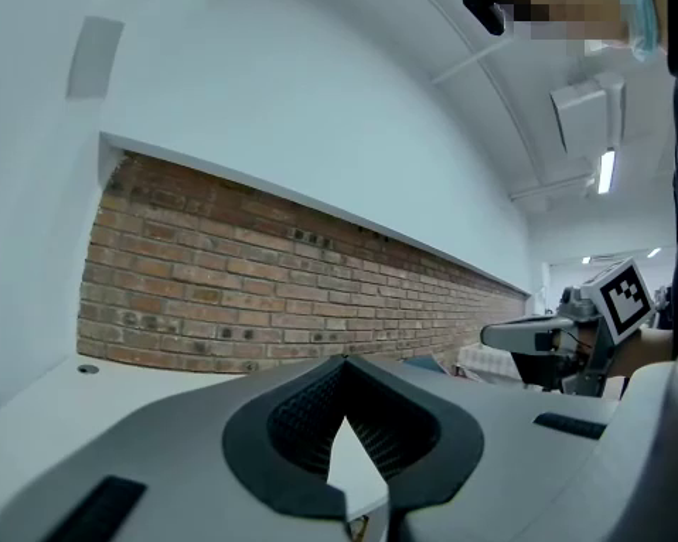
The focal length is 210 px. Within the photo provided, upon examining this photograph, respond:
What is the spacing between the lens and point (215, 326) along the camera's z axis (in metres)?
0.675

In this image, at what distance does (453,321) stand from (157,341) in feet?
6.005

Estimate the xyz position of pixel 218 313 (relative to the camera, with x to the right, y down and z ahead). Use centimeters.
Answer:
(-41.2, 15.1, 68.2)

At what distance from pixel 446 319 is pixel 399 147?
4.129 ft

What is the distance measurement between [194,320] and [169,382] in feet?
0.698

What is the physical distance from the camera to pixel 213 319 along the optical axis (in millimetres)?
670

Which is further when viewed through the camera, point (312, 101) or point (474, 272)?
point (474, 272)

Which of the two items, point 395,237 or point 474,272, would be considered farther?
point 474,272

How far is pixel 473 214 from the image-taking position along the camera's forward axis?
1.649 meters

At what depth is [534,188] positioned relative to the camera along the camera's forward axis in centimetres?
264.7

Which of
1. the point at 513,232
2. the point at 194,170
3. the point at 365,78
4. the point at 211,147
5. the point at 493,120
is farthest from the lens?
the point at 513,232

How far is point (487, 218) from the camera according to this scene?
1.891m

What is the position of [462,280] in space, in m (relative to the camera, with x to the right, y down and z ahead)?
(1.074, 0.100, 1.723)

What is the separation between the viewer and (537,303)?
3.402 metres

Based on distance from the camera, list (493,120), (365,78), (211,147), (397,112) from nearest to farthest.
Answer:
(211,147) < (365,78) < (397,112) < (493,120)

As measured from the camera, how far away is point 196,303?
2.102ft

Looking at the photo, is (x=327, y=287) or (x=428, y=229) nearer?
(x=327, y=287)

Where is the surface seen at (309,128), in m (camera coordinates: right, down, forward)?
(-0.121, -0.567, 0.743)

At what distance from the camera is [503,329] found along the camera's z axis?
20.6cm

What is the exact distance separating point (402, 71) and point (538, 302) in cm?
473.7

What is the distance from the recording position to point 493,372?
136.2 cm

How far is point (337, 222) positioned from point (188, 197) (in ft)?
2.064

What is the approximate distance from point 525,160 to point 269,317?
12.642 feet
